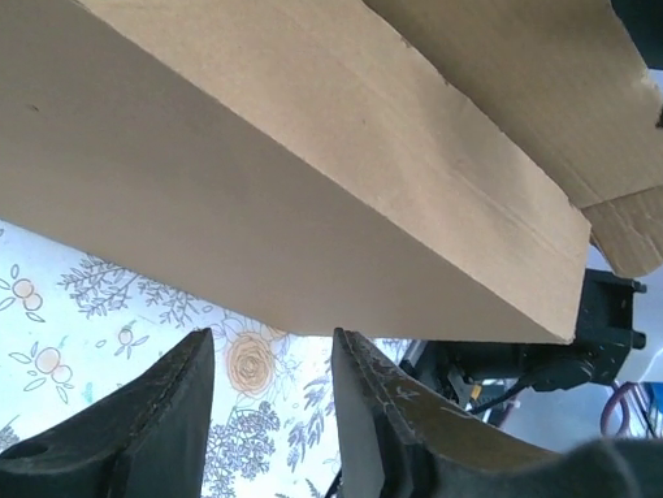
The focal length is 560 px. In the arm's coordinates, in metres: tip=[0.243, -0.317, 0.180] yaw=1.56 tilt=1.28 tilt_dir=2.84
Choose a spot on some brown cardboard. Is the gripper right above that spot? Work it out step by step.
Brown cardboard: at (180, 109)
Spot straight below the gripper: (41, 384)
Offset right in the image ≈ -0.034 m (as if seen from straight overhead; perspective puts the point's pixel right of the landing spot)
Offset up in the image ≈ 0.057 m
Image right, in the arm's axes = (cos(yaw), sin(yaw)) = (cos(1.56), sin(1.56)) = (0.011, 1.000)
Image up, in the arm's axes = (-sin(yaw), cos(yaw)) = (-1.000, 0.011)
Move = offset right * image right + offset up * image up = -0.034 * (0.011, 1.000) + 0.057 * (-1.000, 0.011) = (-0.057, -0.033) m
New position = tip + move = (0.243, -0.317) + (-0.057, -0.033) = (0.186, -0.350) m
Length of the move = sqrt((-0.057)^2 + (-0.033)^2) = 0.066 m
Lined up (within 0.02 m)? 0.066 >= 0.02, so no
